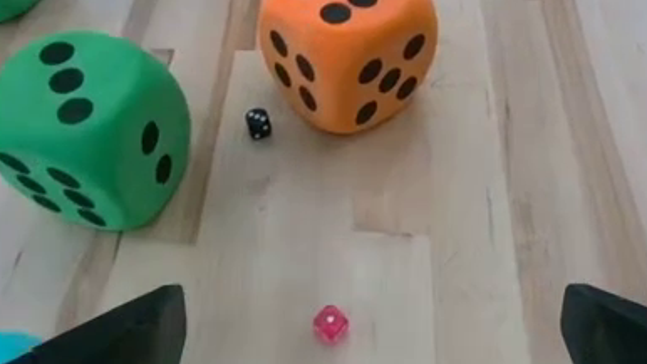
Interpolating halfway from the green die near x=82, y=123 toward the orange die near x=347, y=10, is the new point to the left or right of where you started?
right
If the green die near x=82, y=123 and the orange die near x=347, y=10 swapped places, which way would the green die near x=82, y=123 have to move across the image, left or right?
right
